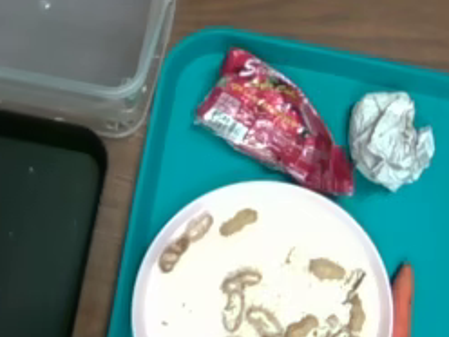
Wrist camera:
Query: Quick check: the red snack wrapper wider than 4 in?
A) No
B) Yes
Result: A)
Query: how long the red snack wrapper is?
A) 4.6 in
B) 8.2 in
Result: A)
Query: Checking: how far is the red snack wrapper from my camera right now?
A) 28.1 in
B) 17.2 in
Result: B)
